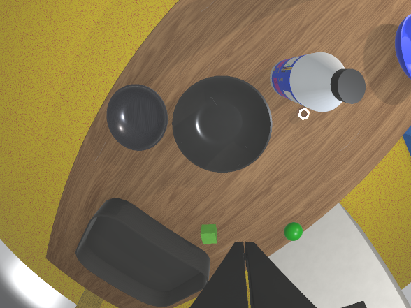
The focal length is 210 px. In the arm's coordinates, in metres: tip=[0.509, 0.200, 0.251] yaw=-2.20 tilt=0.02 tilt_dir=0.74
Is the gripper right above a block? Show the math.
Block: pixel (209, 234)
Going straight down, the gripper lands at: (234, 133)
Offset right in the image ≈ -0.053 m
Offset up in the image ≈ -0.208 m
Image right, in the arm's axes = (cos(yaw), sin(yaw)) = (cos(-2.20), sin(-2.20)) = (-0.589, -0.808)
Image up, in the arm's axes = (-sin(yaw), cos(yaw)) = (0.808, -0.589)
Move = offset right × image right + offset up × image up = -0.053 × (-0.589, -0.808) + (-0.208) × (0.808, -0.589) = (-0.137, 0.165) m
Goal = tip + move = (0.509, 0.200) + (-0.137, 0.165) = (0.372, 0.365) m
Length of the move = √((-0.137)² + 0.165²) = 0.214 m
Lined up (within 0.02 m)? 0.214 ≥ 0.02, so no
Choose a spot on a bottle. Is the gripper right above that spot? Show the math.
Bottle: pixel (317, 82)
Going straight down, the gripper lands at: (234, 133)
Offset right in the image ≈ 0.077 m
Offset up in the image ≈ 0.097 m
Image right, in the arm's axes = (cos(yaw), sin(yaw)) = (cos(-2.20), sin(-2.20)) = (-0.589, -0.808)
Image up, in the arm's axes = (-sin(yaw), cos(yaw)) = (0.808, -0.589)
Move = offset right × image right + offset up × image up = 0.077 × (-0.589, -0.808) + 0.097 × (0.808, -0.589) = (0.033, -0.119) m
Goal = tip + move = (0.509, 0.200) + (0.033, -0.119) = (0.542, 0.081) m
Length of the move = √(0.033² + (-0.119)²) = 0.123 m
Lined up (within 0.02 m)? 0.123 ≥ 0.02, so no
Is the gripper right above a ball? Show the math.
Ball: pixel (293, 231)
Going straight down, the gripper lands at: (234, 133)
Offset right in the image ≈ 0.125 m
Offset up in the image ≈ -0.204 m
Image right, in the arm's axes = (cos(yaw), sin(yaw)) = (cos(-2.20), sin(-2.20)) = (-0.589, -0.808)
Image up, in the arm's axes = (-sin(yaw), cos(yaw)) = (0.808, -0.589)
Move = offset right × image right + offset up × image up = 0.125 × (-0.589, -0.808) + (-0.204) × (0.808, -0.589) = (-0.238, 0.019) m
Goal = tip + move = (0.509, 0.200) + (-0.238, 0.019) = (0.271, 0.219) m
Length of the move = √((-0.238)² + 0.019²) = 0.239 m
Lined up (within 0.02 m)? 0.239 ≥ 0.02, so no
